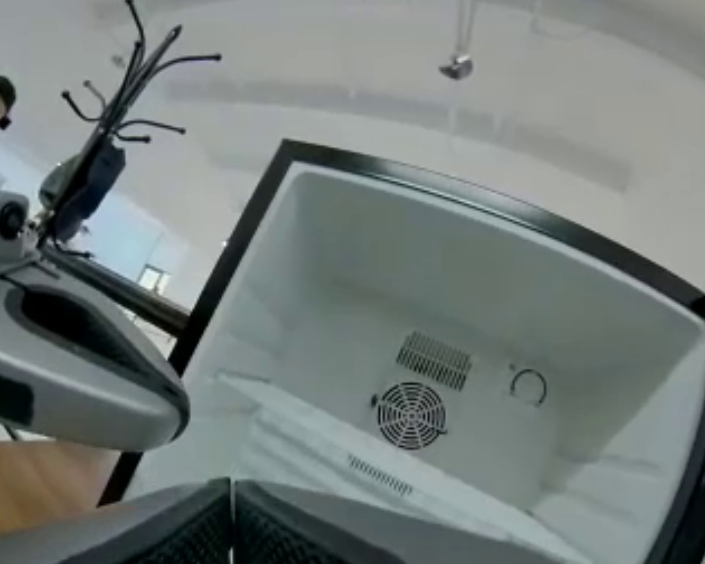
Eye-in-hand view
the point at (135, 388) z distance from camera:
10.2 cm
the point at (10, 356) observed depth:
6.8 cm
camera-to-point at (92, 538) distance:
4.6 cm
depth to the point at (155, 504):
6.9 cm
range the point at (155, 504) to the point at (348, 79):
422.7 cm
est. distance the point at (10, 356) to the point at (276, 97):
480.9 cm
